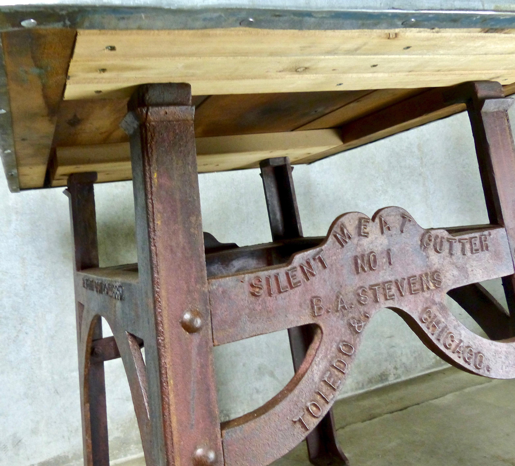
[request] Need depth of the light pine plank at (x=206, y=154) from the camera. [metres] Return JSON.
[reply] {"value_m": 2.23}
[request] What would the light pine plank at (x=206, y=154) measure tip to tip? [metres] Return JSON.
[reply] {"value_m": 0.83}
